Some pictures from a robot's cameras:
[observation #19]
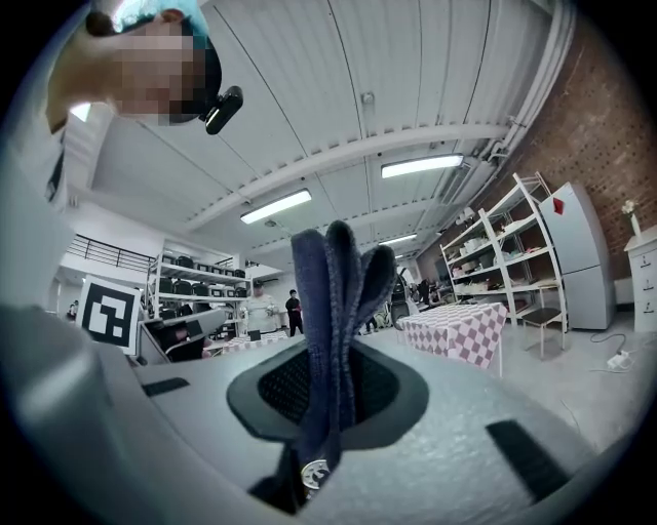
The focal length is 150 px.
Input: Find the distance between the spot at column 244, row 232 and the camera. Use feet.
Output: 10.9 feet
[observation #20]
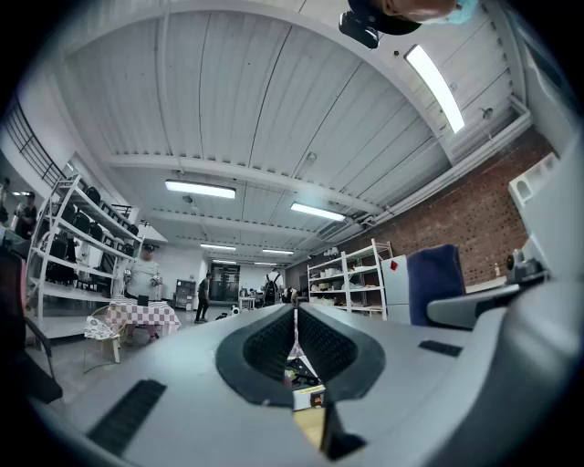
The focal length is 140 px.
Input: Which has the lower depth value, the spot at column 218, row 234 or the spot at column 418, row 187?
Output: the spot at column 418, row 187
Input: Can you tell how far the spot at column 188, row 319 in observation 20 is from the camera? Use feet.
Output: 10.7 feet
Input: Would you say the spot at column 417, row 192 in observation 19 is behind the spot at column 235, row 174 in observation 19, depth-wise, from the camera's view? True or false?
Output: true
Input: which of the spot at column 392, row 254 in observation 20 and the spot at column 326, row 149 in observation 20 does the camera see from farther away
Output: the spot at column 392, row 254 in observation 20
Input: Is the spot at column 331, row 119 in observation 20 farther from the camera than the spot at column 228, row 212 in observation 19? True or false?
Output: false
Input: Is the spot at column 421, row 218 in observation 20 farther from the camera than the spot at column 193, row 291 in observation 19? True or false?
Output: true
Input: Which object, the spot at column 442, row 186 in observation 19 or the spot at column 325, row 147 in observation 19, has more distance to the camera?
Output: the spot at column 442, row 186 in observation 19
